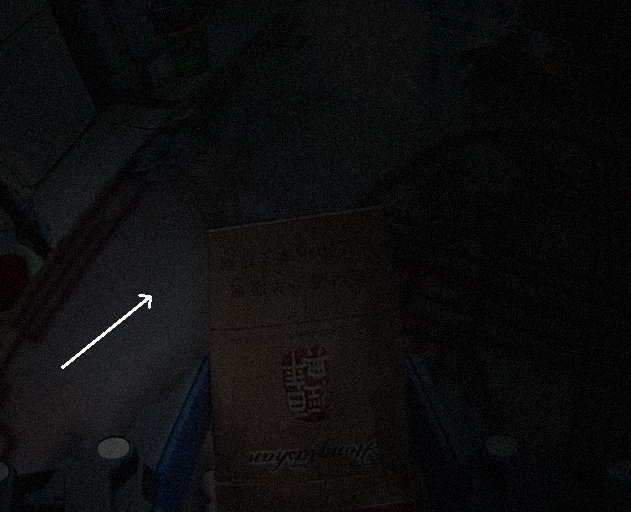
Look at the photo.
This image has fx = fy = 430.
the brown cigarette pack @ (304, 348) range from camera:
11 centimeters.
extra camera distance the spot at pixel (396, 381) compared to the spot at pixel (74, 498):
5 centimeters.
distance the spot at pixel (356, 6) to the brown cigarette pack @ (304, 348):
58 centimeters.
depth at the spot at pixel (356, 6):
54 centimeters.
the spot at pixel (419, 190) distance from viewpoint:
34 centimeters.
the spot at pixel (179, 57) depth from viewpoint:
174 centimeters.
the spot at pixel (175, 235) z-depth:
33 centimeters.
